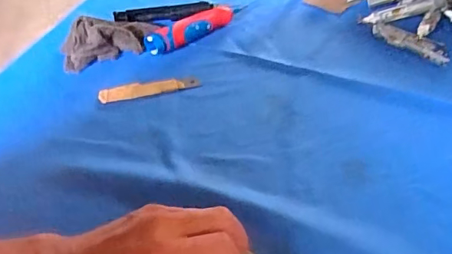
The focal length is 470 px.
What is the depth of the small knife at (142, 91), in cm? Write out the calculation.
Edges: (97, 97), (197, 80)
True size across the view ≈ 12.2 cm
Size in the image = sqrt((197 - 97)^2 + (97 - 80)^2) = 101 px
Depth = focal length * true size / size in the image = 470 * 12.2 / 101 = 56.8 cm
